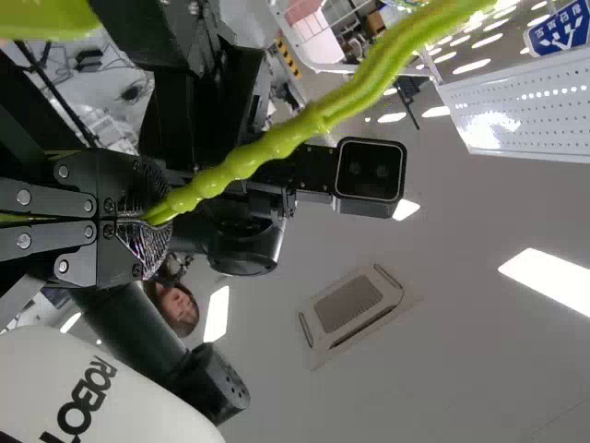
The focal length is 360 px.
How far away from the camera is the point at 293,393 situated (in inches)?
96.03

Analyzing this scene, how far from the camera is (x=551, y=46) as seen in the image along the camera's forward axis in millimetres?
2311

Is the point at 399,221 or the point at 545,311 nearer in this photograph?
the point at 545,311

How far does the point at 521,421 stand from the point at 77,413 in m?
1.862

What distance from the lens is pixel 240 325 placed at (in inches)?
139.54

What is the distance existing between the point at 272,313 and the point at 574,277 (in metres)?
2.323

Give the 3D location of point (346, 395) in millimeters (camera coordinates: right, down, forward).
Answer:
(315, 1078, 2189)

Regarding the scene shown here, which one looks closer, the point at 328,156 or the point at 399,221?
the point at 328,156

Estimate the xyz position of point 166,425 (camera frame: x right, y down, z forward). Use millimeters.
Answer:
(-133, 215, 373)

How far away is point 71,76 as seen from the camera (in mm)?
2744

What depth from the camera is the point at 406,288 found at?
2.621 m

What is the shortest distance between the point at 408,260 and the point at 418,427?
1339 mm

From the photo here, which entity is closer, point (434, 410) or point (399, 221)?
point (434, 410)

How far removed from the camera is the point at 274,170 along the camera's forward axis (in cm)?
26.2

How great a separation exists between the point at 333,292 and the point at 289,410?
3.412 ft

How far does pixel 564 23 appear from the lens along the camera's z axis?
7.438 ft

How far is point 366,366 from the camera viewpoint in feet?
7.467

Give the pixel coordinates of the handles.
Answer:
(277, 143)
